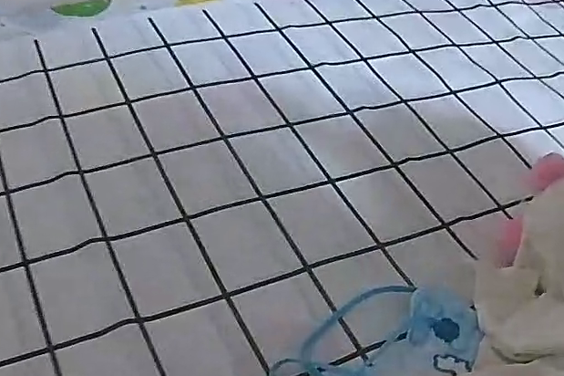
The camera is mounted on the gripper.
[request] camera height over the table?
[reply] 22.3 centimeters
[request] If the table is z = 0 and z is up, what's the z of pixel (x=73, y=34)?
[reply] 0.0 centimeters
